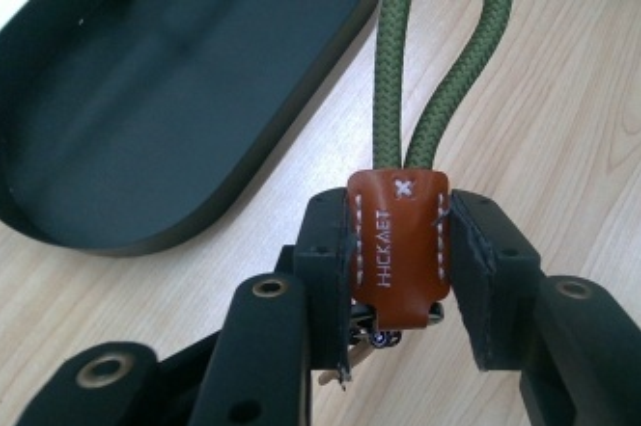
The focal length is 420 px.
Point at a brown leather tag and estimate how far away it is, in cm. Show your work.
Position in the image: (396, 197)
Edges: (398, 170), (398, 328)
Size in the image = 328 - 170 = 158 px
Actual size ≈ 3.5 cm
Distance from the camera = focal length * actual size / size in the image = 420 * 3.5 / 158 = 9.3 cm
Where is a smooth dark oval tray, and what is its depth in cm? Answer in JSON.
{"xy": [136, 97], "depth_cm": 25.9}
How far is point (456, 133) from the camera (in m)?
0.261
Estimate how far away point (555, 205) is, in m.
0.254
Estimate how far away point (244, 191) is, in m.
0.249
